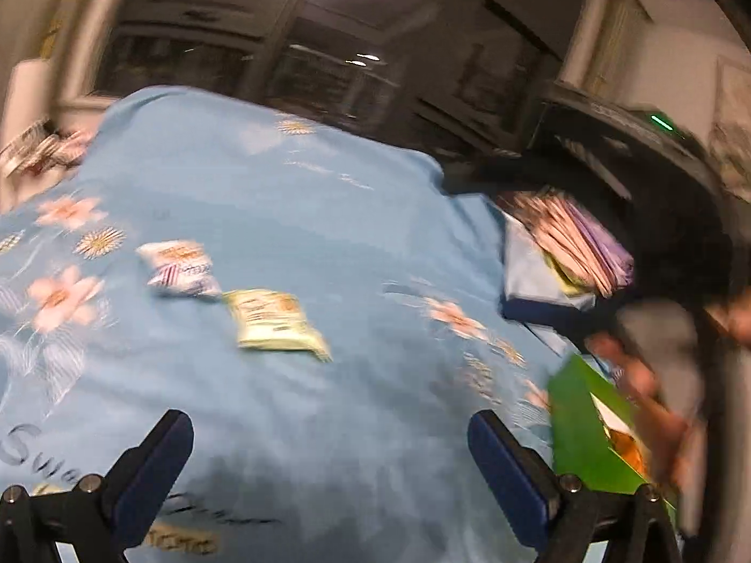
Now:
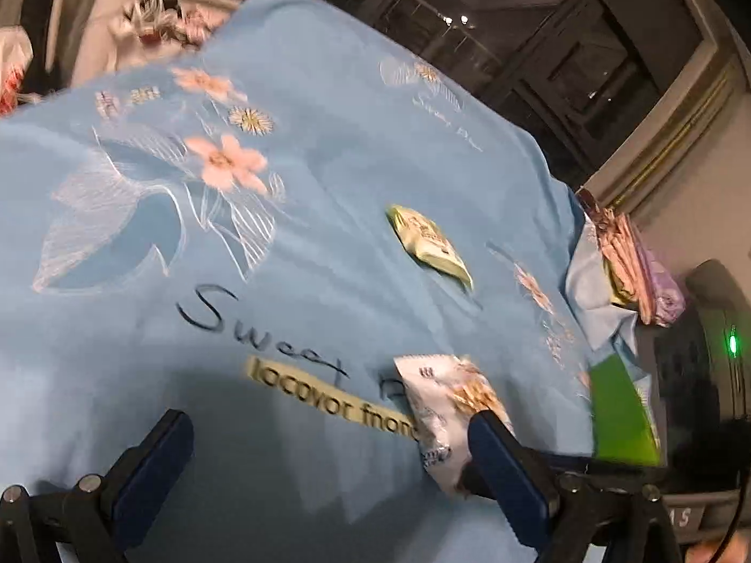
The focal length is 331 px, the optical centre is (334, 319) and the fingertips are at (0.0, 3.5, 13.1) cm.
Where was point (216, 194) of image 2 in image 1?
[40, 337]
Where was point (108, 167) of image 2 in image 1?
out of view
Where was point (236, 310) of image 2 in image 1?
[40, 443]
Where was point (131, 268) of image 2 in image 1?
out of view
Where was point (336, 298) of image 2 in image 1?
[128, 418]
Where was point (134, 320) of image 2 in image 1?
out of view
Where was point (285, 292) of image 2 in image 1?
[80, 422]
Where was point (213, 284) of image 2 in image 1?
[26, 423]
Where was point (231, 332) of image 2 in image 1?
[33, 464]
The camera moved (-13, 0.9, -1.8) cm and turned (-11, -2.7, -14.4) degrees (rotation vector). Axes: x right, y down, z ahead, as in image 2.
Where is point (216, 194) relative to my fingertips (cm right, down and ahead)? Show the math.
Match in image 1: (40, 337)
Lens distortion: too large to triangulate
Estimated depth ≈ 20.3 cm
Right of the camera ≈ -8.0 cm
Down from the camera ≈ -8.5 cm
Offset = (right, down, depth) − fingertips = (-8.0, -8.5, 20.3) − (0.0, 3.5, 13.1) = (-8.0, -12.0, 7.2) cm
Is that point where the fingertips would close? no
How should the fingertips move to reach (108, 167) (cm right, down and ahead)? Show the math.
Match in image 1: out of view, so can't triangulate
Estimated depth ≈ 15.9 cm
Right of the camera ≈ -14.5 cm
Down from the camera ≈ -9.7 cm
Offset = (right, down, depth) − fingertips = (-14.5, -9.7, 15.9) − (0.0, 3.5, 13.1) = (-14.5, -13.2, 2.8) cm
Is that point where the fingertips would close? no
